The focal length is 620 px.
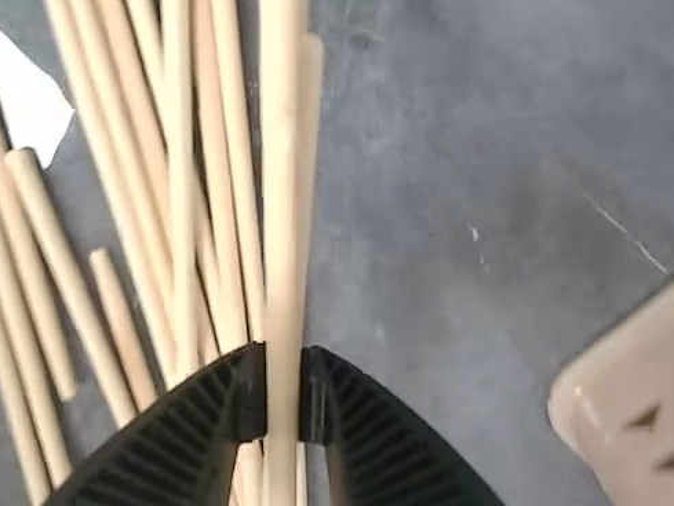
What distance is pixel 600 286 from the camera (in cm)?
17.2

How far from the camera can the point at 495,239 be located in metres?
0.167

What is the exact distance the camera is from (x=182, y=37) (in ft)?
0.488

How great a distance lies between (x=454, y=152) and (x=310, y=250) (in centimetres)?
4.5

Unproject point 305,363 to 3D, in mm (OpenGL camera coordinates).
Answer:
(-7, -23, -128)

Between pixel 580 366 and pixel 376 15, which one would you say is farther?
pixel 580 366

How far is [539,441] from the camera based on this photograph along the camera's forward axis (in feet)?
0.625

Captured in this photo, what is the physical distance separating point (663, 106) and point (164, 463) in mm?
140

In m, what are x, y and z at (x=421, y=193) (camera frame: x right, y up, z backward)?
(0.022, 0.015, -0.163)

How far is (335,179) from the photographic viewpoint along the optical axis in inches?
6.35

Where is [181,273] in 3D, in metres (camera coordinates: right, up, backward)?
(-0.043, -0.006, -0.169)

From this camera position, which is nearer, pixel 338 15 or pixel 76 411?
pixel 338 15

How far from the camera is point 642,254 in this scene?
0.554 feet

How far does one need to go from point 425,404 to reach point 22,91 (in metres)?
0.138

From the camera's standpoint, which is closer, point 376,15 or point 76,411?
point 376,15

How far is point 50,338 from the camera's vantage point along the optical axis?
0.575 feet

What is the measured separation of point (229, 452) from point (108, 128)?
0.092 meters

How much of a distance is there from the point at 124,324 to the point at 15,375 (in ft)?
0.124

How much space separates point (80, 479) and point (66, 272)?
90 millimetres

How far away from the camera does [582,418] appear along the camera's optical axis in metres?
0.173

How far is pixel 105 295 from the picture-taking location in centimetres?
17.1
